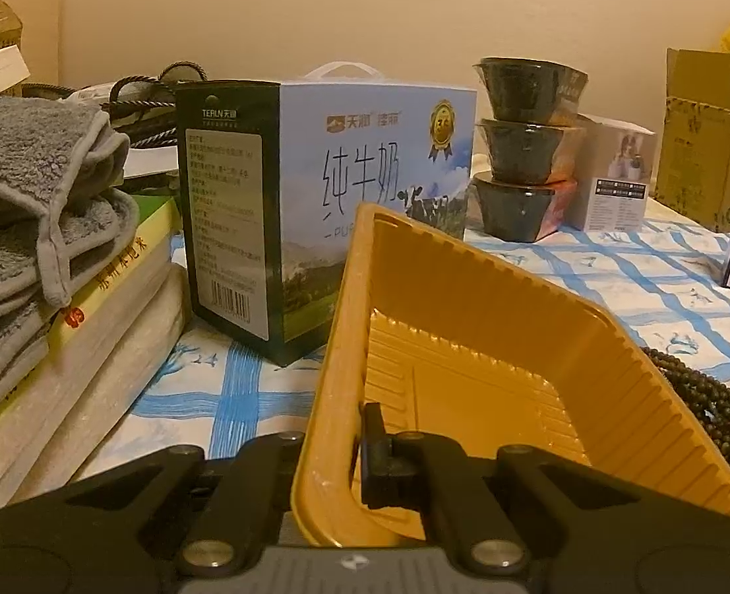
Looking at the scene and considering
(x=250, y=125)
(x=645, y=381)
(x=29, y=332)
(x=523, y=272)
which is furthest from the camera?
(x=523, y=272)

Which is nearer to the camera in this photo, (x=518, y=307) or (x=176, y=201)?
(x=518, y=307)

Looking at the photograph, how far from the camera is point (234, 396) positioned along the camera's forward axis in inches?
12.91

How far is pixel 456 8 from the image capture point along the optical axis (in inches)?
43.89

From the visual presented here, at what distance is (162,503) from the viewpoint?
0.071 meters

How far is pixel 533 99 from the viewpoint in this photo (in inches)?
23.52

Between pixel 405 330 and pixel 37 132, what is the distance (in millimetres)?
260

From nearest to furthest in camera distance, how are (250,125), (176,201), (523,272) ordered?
(250,125) → (523,272) → (176,201)

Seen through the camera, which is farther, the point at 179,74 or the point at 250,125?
the point at 179,74

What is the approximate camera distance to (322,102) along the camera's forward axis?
0.308m

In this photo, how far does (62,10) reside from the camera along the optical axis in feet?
3.226

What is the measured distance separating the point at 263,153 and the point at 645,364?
0.274 m

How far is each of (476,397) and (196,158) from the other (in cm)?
26.3

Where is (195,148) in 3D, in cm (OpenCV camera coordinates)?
(-12.8, -11.3, 34.5)

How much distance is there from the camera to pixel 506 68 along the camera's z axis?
585 mm

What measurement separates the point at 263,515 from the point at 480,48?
1.341 metres

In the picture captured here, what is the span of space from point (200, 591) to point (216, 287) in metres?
0.350

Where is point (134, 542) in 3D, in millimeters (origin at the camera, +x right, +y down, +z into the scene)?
(-32, 35, 58)

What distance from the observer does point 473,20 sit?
1.133 meters

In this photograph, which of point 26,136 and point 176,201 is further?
point 176,201

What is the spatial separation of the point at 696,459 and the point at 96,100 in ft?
3.209

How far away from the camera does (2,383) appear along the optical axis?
161mm

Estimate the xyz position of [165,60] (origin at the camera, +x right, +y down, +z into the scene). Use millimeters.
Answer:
(-518, -617, 1097)
